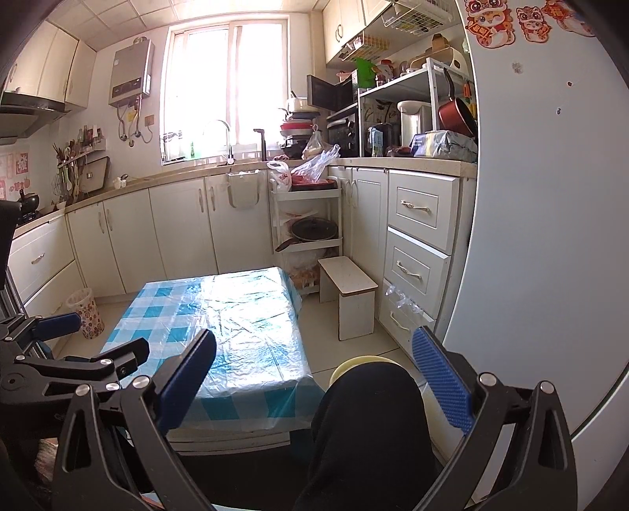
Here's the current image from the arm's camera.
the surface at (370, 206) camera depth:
1013 millimeters
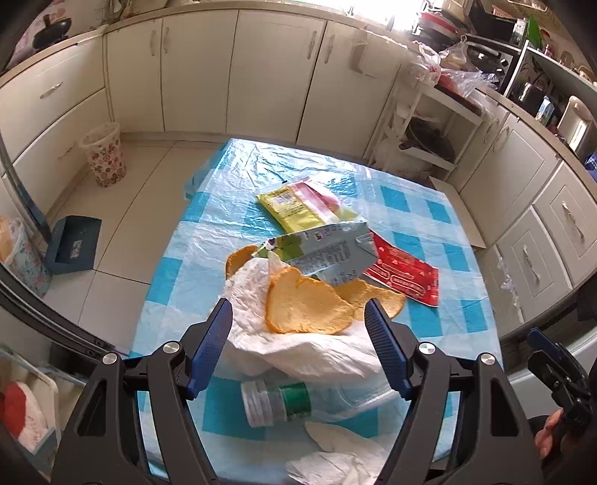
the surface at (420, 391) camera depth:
52 millimeters
